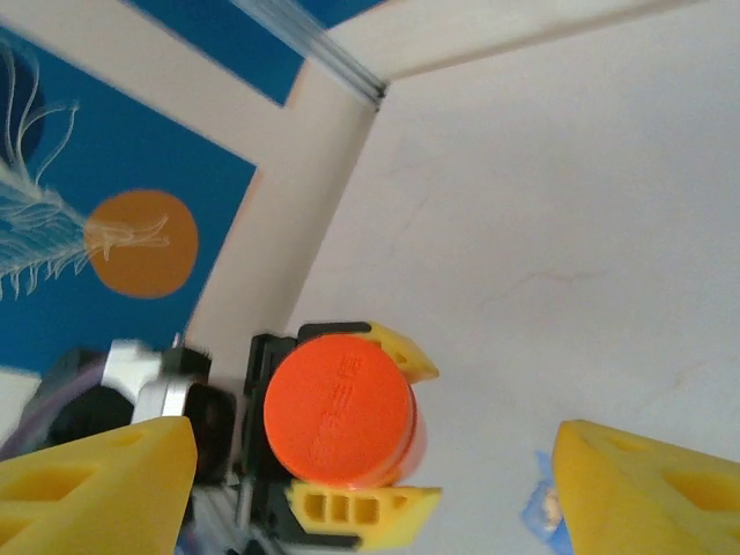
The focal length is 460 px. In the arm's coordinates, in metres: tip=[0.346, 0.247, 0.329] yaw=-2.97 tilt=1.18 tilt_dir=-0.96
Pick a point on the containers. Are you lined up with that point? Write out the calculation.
Containers: at (340, 407)
Going straight down, the gripper lands at: (732, 510)
Error right in the image ≈ -0.043 m
Error up in the image ≈ 0.019 m
Image right, in the arm's axes = (cos(yaw), sin(yaw)) = (cos(-2.97), sin(-2.97)) = (-0.985, -0.171)
Image up, in the arm's axes = (-sin(yaw), cos(yaw)) = (0.171, -0.985)
Move = error right × image right + error up × image up = -0.043 × (-0.985, -0.171) + 0.019 × (0.171, -0.985) = (0.046, -0.011) m
Goal = tip + move = (0.346, 0.247) + (0.046, -0.011) = (0.392, 0.236) m
Distance to move = √(0.046² + (-0.011)²) = 0.047 m
Lined up (within 0.02 m)? 0.047 ≥ 0.02, so no
